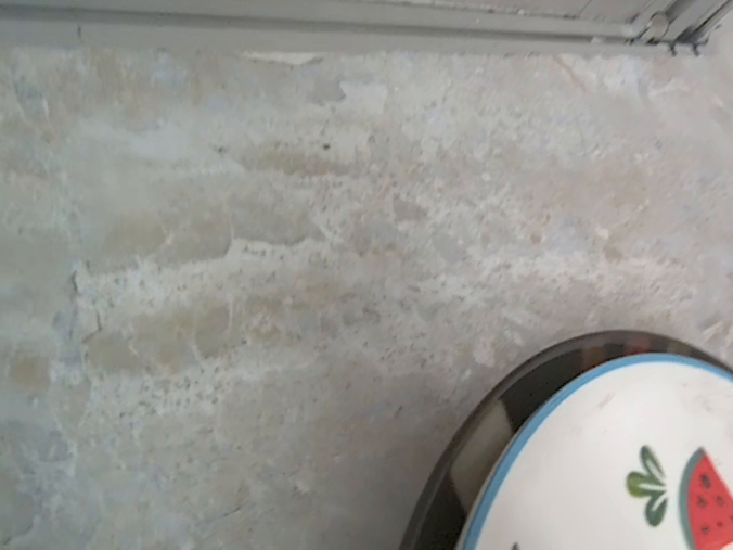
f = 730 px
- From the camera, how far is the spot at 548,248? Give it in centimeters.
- About 25.6 cm.
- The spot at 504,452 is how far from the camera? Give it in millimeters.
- The camera is 170 mm from the spot at 504,452.
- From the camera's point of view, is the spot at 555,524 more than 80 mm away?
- yep
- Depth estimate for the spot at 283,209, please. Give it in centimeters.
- Its depth is about 21.2 cm.
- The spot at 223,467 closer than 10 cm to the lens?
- nope
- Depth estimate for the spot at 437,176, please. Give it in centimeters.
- Its depth is about 24.4 cm.
